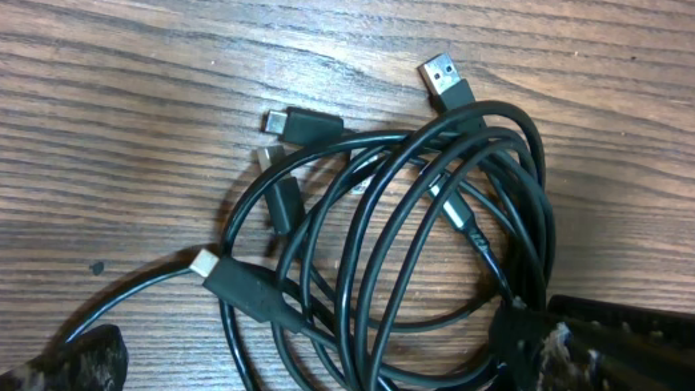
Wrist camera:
So how far is point [80, 48] from point [366, 109] in m? No need to be exact. Digits only. 0.10
Quick one: depth of point [43, 185] in m? No need to be exact. Digits only. 0.14
What margin of depth does point [366, 109] have over point [80, 48] in m? No need to be exact. Digits only. 0.03
Quick one: depth of point [262, 305] in m? No need to be exact. Digits only. 0.15
How far into the scene is point [155, 286], counting from the camera in m? No need to be exact. Digits only. 0.15
Could you estimate how far point [227, 84] is from the camera in m? No need to be exact. Digits only. 0.15
how far is it point [225, 103] to point [155, 286]
Use m. No need to be exact. Digits only. 0.07
For this image, determine the depth of point [225, 103]. Use m. No need to be exact. Digits only. 0.15
